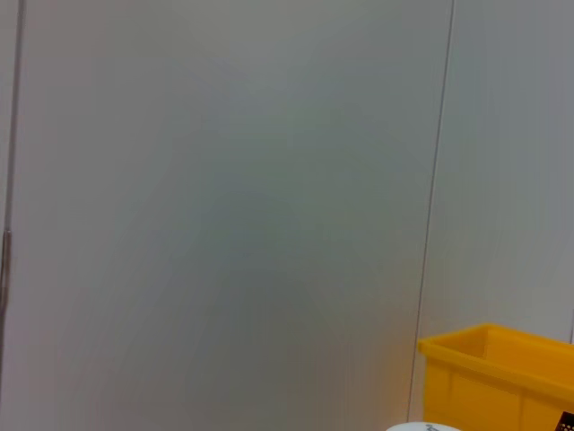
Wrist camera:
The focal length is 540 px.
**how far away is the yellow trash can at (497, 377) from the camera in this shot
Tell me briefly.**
Somewhere near 44.8 cm.

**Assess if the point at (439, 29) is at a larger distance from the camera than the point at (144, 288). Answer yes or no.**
yes

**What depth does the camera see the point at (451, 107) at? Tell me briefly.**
Around 58.1 cm.

